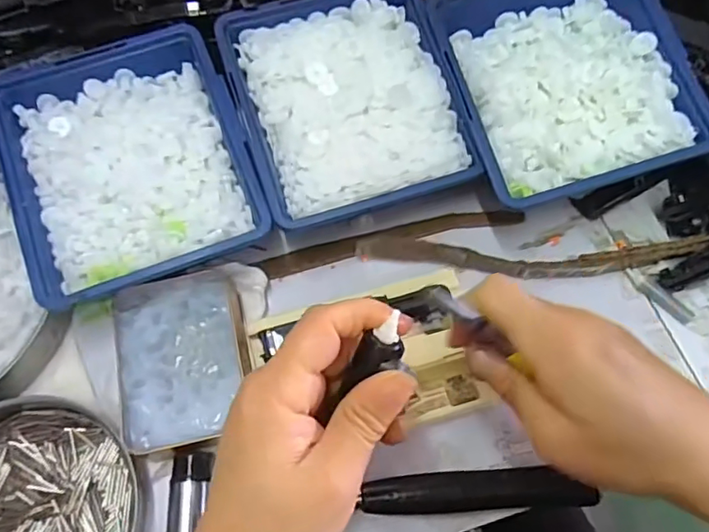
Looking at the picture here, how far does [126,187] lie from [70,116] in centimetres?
6.6

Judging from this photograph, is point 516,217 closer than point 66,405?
No

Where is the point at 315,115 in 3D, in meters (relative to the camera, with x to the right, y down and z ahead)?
(-0.026, -0.101, 0.376)

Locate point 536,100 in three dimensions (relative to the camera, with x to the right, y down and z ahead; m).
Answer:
(0.120, -0.109, 0.372)

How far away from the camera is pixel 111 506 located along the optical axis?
1.007 ft

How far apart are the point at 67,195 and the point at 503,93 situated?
0.29m

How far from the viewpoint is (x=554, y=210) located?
40.5 cm

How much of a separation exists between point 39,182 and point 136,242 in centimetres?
7.2

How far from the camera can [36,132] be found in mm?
364

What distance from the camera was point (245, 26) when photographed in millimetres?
385

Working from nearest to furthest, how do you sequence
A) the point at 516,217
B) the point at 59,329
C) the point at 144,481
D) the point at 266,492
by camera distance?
the point at 266,492 → the point at 144,481 → the point at 59,329 → the point at 516,217

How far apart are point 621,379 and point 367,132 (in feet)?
0.73

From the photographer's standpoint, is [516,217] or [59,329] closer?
[59,329]

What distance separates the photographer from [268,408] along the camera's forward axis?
0.20 metres

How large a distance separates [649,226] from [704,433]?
0.21 m

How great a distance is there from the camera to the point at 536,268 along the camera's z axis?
367 millimetres

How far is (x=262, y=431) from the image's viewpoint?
20.1 cm

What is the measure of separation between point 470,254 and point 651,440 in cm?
18.3

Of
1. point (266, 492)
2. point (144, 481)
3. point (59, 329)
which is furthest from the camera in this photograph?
point (59, 329)

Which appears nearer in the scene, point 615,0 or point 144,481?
point 144,481

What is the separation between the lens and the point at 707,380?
13.56 inches

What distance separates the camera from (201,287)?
0.36m

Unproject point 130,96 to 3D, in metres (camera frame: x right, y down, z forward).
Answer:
(-0.151, -0.114, 0.375)
